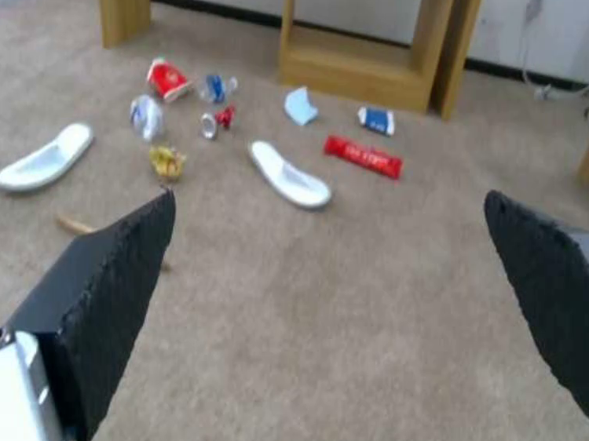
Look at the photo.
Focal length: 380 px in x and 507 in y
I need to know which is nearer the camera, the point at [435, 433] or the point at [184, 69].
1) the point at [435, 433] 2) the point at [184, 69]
1

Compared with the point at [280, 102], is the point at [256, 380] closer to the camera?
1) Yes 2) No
1

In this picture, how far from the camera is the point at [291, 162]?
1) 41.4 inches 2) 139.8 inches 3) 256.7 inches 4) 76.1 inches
1

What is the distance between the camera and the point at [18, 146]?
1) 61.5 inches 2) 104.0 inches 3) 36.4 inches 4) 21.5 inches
3

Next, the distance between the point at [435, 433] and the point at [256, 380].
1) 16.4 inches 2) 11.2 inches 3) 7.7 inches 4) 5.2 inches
2

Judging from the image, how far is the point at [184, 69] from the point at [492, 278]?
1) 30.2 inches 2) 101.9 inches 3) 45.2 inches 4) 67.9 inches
3

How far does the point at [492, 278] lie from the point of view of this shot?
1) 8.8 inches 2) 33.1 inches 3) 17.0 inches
2

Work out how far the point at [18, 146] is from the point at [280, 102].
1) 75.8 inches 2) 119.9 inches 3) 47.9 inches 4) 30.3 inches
4

